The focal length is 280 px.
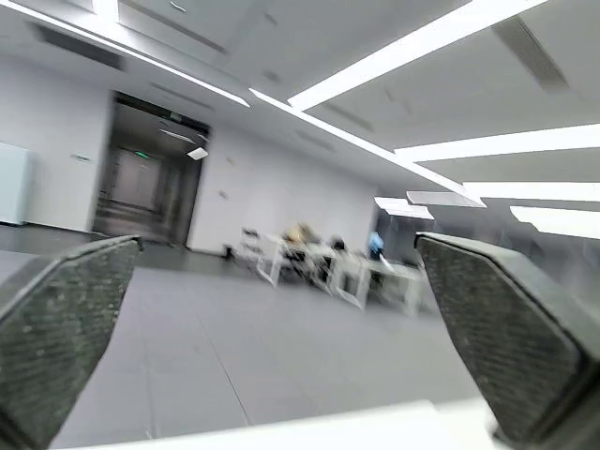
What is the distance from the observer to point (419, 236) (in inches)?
3.88

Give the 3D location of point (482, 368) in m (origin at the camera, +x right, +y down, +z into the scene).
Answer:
(0.051, 0.037, 0.078)

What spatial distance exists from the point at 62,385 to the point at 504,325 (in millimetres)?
114

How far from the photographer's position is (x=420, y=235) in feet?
0.32

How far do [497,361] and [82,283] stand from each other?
110mm

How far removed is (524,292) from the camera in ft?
0.22

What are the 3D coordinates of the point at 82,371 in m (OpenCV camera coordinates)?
(-0.059, 0.038, 0.078)

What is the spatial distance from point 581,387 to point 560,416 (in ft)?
0.03

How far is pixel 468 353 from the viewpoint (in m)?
0.08

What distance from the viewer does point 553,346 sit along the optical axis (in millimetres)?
62

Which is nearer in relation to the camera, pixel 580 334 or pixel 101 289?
pixel 580 334

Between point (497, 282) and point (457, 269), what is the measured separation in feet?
0.04

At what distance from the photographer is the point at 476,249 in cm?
7.5

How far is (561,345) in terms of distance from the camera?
6.0 cm

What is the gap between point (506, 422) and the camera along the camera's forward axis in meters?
0.07

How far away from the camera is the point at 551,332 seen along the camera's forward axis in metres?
0.06

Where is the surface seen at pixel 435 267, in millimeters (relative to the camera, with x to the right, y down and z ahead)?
(43, 10, 88)

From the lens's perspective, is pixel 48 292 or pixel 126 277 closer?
pixel 48 292

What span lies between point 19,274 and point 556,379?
125mm

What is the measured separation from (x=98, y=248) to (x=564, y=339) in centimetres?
11.5
